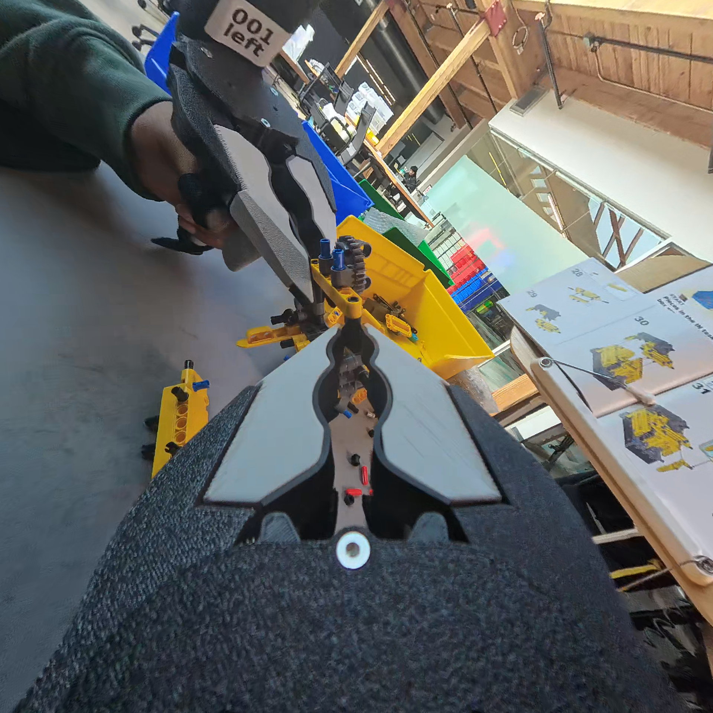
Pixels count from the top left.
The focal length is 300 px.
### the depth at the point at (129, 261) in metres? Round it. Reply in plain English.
0.22 metres or so.

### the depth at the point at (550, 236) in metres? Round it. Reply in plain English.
4.25 metres or so.

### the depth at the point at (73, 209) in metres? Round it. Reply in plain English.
0.21 metres or so.

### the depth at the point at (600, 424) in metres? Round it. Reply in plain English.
0.29 metres or so.

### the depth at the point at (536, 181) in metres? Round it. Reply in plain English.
4.54 metres or so.

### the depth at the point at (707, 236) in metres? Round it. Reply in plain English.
2.94 metres or so.

